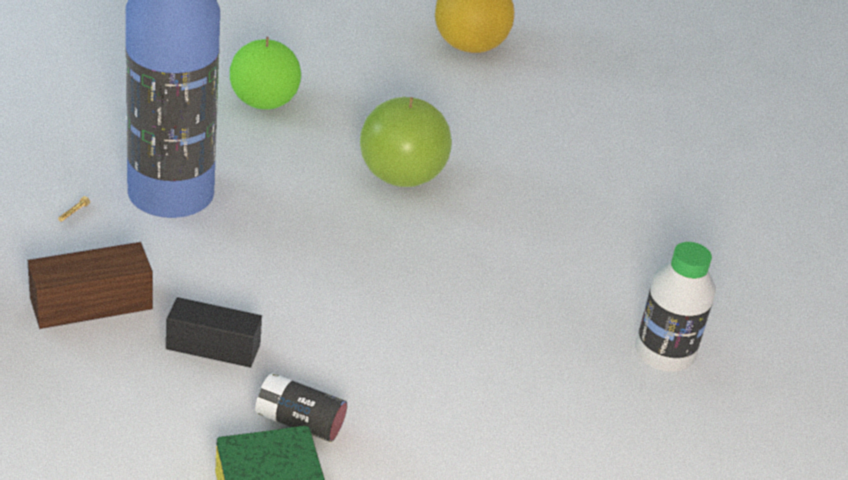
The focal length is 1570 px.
Input: Next: the battery at pixel 301,407 or the point at 419,61, which is closer to the camera?
Output: The battery at pixel 301,407 is in front.
Input: Looking at this photo, is the point at 301,179 farther from the camera than the block at pixel 213,332? (yes/no)
Output: yes
Input: What's the range from the camera to the bottle at pixel 677,309?
Output: Close to 1.2m.
